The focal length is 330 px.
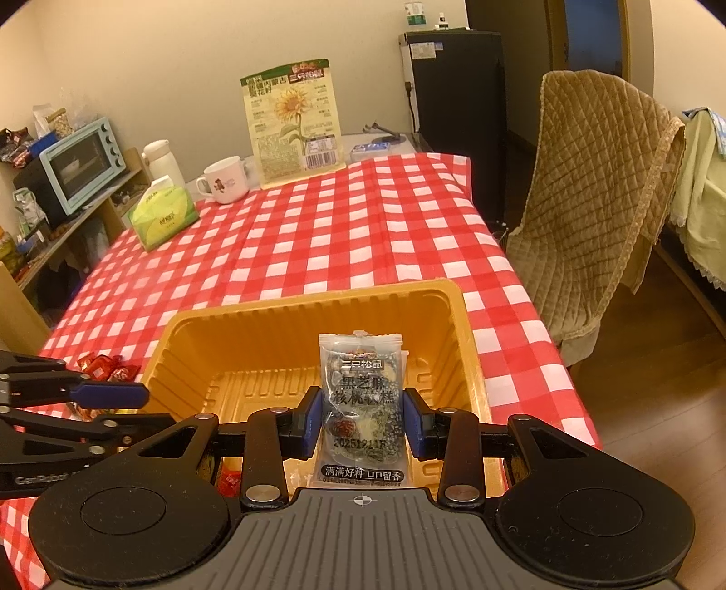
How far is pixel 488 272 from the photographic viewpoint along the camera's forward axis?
1.224ft

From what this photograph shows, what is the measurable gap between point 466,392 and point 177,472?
17.7cm

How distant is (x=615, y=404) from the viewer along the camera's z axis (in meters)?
0.933

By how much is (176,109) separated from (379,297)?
1430mm

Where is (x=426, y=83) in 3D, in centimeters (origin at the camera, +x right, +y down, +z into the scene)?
(19.6, -69.5, 84.2)

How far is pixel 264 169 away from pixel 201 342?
0.491 metres

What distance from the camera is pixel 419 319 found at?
0.922 feet

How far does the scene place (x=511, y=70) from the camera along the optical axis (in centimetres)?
231.6

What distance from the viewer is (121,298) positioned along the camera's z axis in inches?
19.03

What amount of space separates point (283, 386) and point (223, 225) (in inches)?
16.32

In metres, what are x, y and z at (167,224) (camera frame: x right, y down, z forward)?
(-0.390, -0.178, 0.587)

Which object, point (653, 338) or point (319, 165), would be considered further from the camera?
point (653, 338)

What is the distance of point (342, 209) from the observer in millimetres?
540

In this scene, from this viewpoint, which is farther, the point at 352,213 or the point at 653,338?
the point at 653,338

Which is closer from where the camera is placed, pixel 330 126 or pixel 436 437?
pixel 436 437

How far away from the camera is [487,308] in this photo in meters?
0.333

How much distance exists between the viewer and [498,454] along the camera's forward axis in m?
0.086
